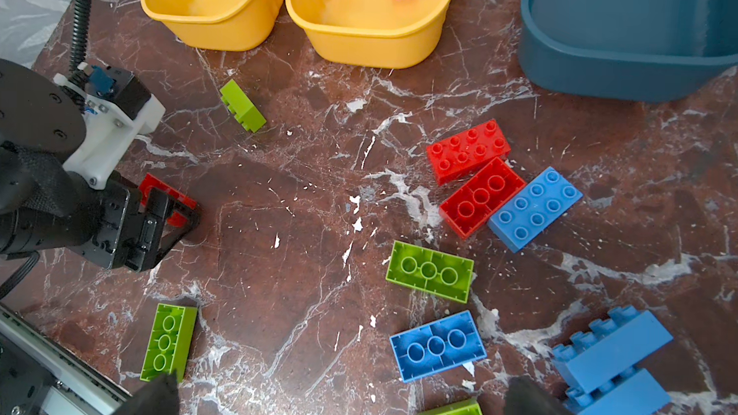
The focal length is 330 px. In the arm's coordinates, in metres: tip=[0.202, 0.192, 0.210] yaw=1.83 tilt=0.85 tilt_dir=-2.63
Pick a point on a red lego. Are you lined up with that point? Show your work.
Red lego: at (462, 153)
Going straight down, the gripper lands at: (397, 351)
Error right in the image ≈ 0.067 m
Error up in the image ≈ 0.149 m
Image right, in the arm's axes = (cos(yaw), sin(yaw)) = (cos(1.83), sin(1.83)) = (-0.256, 0.967)
Image up, in the arm's axes = (-sin(yaw), cos(yaw)) = (-0.967, -0.256)
Move = error right * image right + error up * image up = 0.067 * (-0.256, 0.967) + 0.149 * (-0.967, -0.256) = (-0.161, 0.027) m
Goal = tip + move = (0.202, 0.192) + (-0.161, 0.027) = (0.041, 0.219) m
Length of the move = sqrt((-0.161)^2 + 0.027^2) = 0.163 m
Lined up (within 0.02 m)? 0.163 >= 0.02, so no
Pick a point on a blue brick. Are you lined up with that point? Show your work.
Blue brick: at (443, 344)
Going straight down, the gripper lands at: (397, 351)
Error right in the image ≈ 0.034 m
Error up in the image ≈ 0.004 m
Image right, in the arm's axes = (cos(yaw), sin(yaw)) = (cos(1.83), sin(1.83)) = (-0.256, 0.967)
Image up, in the arm's axes = (-sin(yaw), cos(yaw)) = (-0.967, -0.256)
Move = error right * image right + error up * image up = 0.034 * (-0.256, 0.967) + 0.004 * (-0.967, -0.256) = (-0.013, 0.032) m
Goal = tip + move = (0.202, 0.192) + (-0.013, 0.032) = (0.189, 0.224) m
Length of the move = sqrt((-0.013)^2 + 0.032^2) = 0.035 m
Lined up (within 0.02 m)? 0.035 >= 0.02, so no
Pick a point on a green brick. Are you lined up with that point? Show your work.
Green brick: at (429, 270)
Going straight down, the gripper lands at: (397, 351)
Error right in the image ≈ 0.030 m
Error up in the image ≈ 0.057 m
Image right, in the arm's axes = (cos(yaw), sin(yaw)) = (cos(1.83), sin(1.83)) = (-0.256, 0.967)
Image up, in the arm's axes = (-sin(yaw), cos(yaw)) = (-0.967, -0.256)
Move = error right * image right + error up * image up = 0.030 * (-0.256, 0.967) + 0.057 * (-0.967, -0.256) = (-0.063, 0.014) m
Goal = tip + move = (0.202, 0.192) + (-0.063, 0.014) = (0.139, 0.206) m
Length of the move = sqrt((-0.063)^2 + 0.014^2) = 0.065 m
Lined up (within 0.02 m)? 0.065 >= 0.02, so no
